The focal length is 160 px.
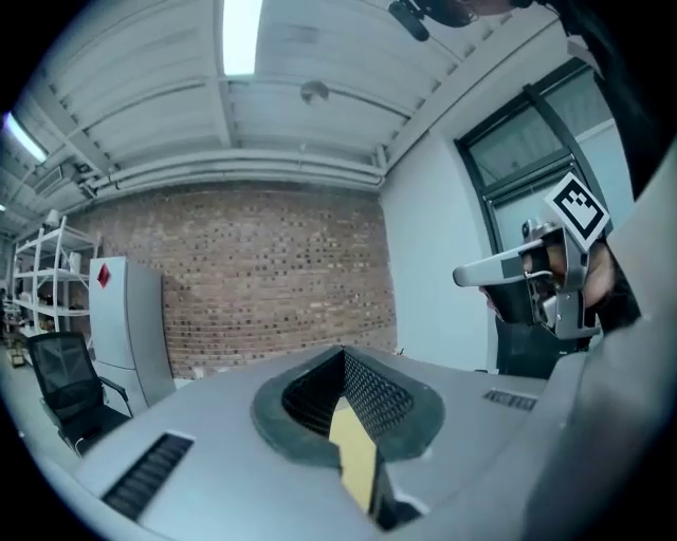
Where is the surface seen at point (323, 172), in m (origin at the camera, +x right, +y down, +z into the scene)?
(-0.179, -1.011, 1.529)

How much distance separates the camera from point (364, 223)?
191.7 centimetres

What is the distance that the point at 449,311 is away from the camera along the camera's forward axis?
1210 mm

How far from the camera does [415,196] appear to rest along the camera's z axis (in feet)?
4.90

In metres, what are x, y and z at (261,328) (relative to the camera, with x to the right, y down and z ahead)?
(-0.742, 0.567, 1.374)

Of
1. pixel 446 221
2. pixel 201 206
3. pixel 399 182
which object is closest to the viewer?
pixel 446 221

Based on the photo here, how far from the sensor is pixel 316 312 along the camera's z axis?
157.6cm

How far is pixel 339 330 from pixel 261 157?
6.127 feet

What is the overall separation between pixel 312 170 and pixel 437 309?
1.83m

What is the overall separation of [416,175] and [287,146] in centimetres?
144.6

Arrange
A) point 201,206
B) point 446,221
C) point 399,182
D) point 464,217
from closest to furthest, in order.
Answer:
point 464,217, point 446,221, point 201,206, point 399,182

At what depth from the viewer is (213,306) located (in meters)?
1.24

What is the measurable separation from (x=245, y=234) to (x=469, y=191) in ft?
6.72

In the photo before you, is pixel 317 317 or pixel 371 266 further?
pixel 371 266

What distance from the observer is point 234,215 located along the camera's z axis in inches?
55.60

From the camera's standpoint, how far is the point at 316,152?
164.2 cm

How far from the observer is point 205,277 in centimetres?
125.0

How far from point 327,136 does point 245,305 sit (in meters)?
1.94

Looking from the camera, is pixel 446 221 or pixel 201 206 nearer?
pixel 446 221

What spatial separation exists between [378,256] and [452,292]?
0.95m

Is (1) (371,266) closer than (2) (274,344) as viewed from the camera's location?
No

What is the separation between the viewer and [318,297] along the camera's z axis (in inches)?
63.23

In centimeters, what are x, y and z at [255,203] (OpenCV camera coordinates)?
(-89.3, -68.9, 150.2)
